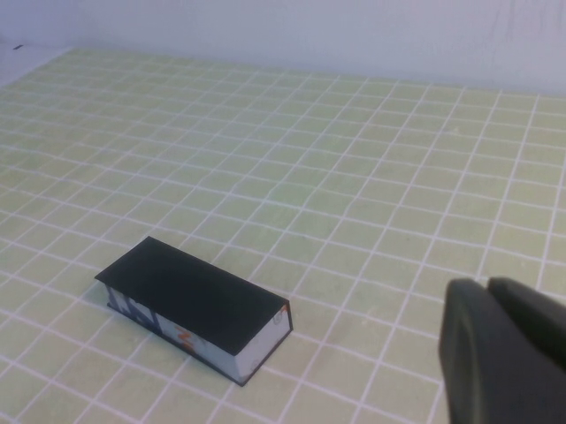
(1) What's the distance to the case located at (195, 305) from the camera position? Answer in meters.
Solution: 0.422 m
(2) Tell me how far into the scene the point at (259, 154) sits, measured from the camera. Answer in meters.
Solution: 0.689 m
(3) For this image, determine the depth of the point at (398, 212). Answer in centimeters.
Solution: 56.4 cm
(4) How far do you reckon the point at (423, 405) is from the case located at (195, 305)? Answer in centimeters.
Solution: 18.5 cm
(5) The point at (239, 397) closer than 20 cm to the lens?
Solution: no
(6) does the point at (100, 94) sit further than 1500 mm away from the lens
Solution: no
